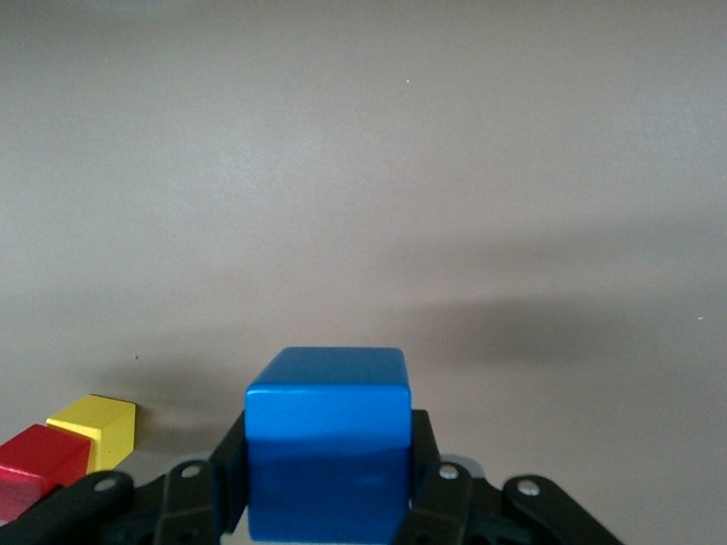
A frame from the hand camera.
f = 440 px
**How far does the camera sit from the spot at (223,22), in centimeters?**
approx. 34.0 cm

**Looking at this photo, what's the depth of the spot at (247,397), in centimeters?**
approx. 13.0 cm

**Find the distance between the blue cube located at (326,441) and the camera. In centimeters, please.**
approx. 12.8 cm

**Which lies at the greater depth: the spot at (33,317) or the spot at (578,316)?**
the spot at (33,317)

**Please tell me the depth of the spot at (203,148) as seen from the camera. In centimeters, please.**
approx. 35.8 cm

